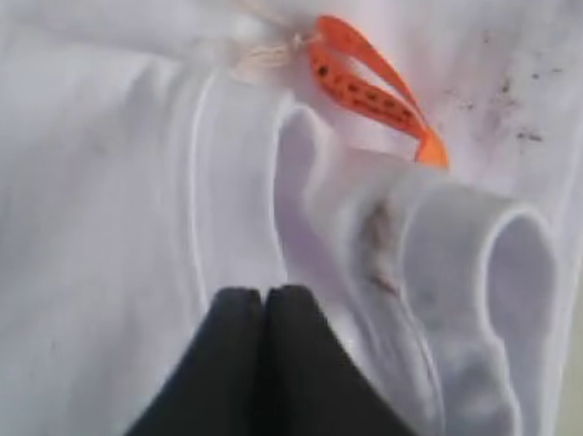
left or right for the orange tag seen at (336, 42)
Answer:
Right.
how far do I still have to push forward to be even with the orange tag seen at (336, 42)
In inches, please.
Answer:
3.9 in or so.
